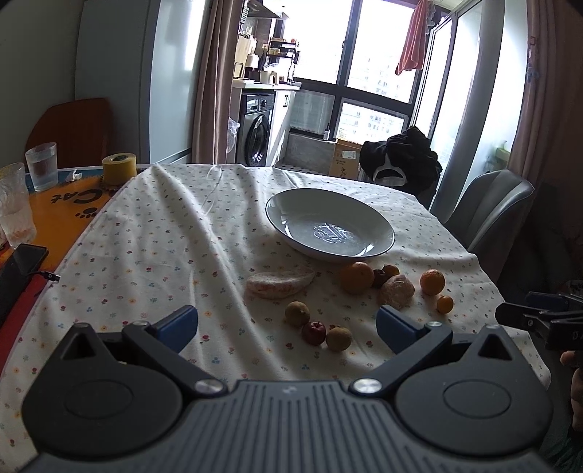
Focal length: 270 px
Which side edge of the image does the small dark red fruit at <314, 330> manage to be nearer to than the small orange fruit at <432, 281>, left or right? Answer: left
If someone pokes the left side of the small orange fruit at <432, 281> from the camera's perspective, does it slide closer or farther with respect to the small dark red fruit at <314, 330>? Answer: farther
